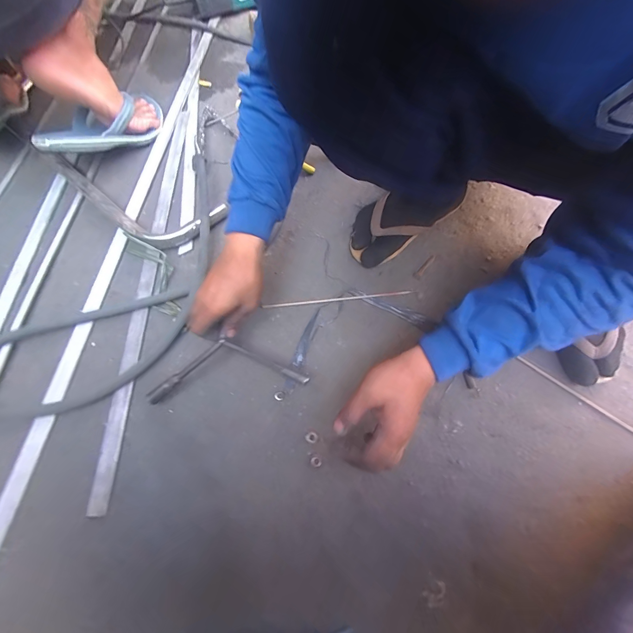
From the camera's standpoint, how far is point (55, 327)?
44.0cm

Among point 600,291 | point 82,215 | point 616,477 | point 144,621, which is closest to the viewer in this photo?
point 600,291

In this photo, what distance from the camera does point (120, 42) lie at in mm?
692

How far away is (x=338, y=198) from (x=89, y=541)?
2.014ft

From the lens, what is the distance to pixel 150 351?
1.425ft

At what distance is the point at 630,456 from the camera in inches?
16.12

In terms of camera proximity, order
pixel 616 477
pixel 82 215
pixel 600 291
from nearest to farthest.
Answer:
pixel 600 291, pixel 616 477, pixel 82 215

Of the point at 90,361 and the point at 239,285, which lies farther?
the point at 90,361

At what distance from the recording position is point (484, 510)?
37.7 centimetres

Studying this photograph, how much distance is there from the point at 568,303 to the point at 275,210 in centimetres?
33.0

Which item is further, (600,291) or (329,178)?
(329,178)

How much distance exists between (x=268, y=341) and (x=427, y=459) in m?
0.277

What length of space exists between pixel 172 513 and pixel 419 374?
0.343 metres

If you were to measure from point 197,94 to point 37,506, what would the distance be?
0.782m

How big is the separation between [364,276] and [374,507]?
335 mm

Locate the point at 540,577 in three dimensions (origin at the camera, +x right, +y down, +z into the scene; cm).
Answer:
(26.3, 30.7, 35.0)

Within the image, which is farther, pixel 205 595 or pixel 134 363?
pixel 134 363

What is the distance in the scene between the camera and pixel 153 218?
0.532 m

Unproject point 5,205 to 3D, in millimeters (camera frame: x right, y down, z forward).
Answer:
(-568, -202, 543)

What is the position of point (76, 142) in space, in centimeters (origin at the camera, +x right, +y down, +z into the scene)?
(-38.6, -28.0, 47.9)

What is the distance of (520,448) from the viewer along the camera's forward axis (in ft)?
1.336

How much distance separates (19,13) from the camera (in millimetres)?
362

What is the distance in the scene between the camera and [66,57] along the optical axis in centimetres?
43.9
